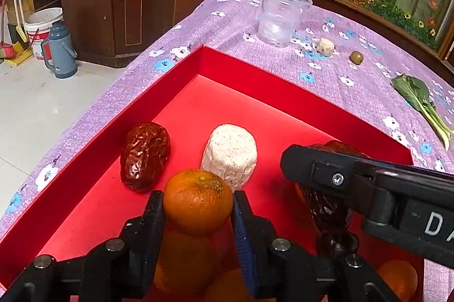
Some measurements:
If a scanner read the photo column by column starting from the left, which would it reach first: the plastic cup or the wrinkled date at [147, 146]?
The wrinkled date
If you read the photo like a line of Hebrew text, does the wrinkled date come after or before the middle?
After
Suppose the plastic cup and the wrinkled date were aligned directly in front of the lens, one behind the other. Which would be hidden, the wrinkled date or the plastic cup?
The plastic cup
